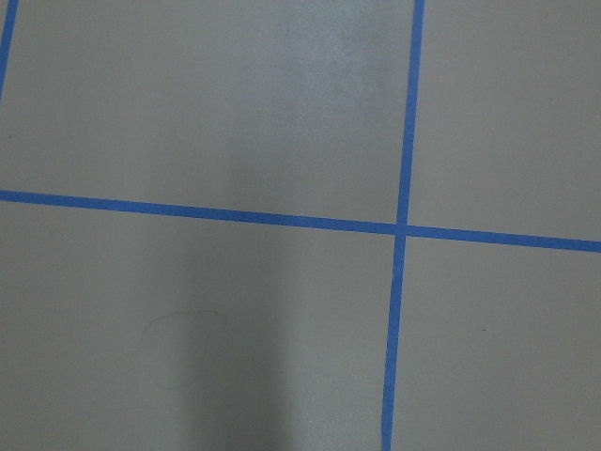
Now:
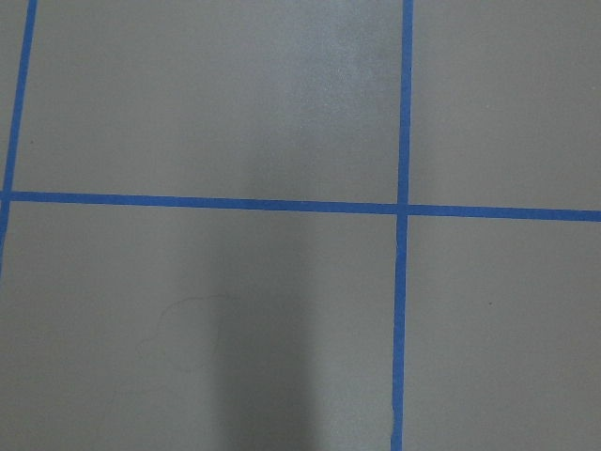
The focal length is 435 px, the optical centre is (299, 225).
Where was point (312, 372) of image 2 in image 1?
[300, 393]
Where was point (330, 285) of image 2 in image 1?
[323, 304]
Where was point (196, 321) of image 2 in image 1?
[182, 336]
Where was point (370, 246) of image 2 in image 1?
[366, 266]
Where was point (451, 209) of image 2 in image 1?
[450, 232]
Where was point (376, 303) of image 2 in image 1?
[369, 325]
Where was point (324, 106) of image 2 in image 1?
[326, 118]
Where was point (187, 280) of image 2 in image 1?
[174, 292]
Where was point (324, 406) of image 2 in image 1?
[311, 429]
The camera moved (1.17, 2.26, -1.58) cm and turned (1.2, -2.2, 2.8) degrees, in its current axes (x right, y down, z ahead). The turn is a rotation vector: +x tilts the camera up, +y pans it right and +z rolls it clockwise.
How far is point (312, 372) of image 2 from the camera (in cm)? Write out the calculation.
Match in image 1: (300, 393)
Lens distortion: small
Corrected for the turn = (300, 393) rotated by (-1.2, 2.2, -2.8) degrees = (325, 403)
Shift in y = 403 − 372 = 31 px
Pixels from centre = 403 − 225 = 178 px
Depth = (focal length × move down − pixels from centre × move ahead) ÷ shift = (435 × 2.26 − 178 × (-1.58)) ÷ 31 = (983.1 − (-281.24)) ÷ 31 = 1264.34 ÷ 31 = 40.8 cm
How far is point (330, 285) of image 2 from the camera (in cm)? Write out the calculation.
Match in image 1: (323, 304)
Lens distortion: small
Corrected for the turn = (323, 304) rotated by (-1.2, 2.2, -2.8) degrees = (344, 312)
Shift in y = 312 − 285 = 27 px
Pixels from centre = 312 − 225 = 87 px
Depth = (focal length × move down − pixels from centre × move ahead) ÷ shift = (435 × 2.26 − 87 × (-1.58)) ÷ 27 = (983.1 − (-137.46)) ÷ 27 = 1120.56 ÷ 27 = 41.5 cm
